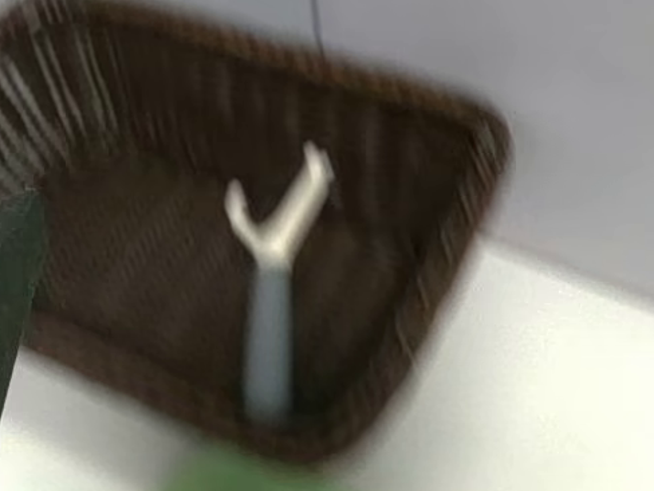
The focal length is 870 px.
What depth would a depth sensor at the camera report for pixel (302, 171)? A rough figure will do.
Close to 48 cm.
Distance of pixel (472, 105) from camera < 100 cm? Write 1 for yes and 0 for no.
1
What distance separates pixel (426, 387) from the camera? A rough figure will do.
I'd say 44 cm.
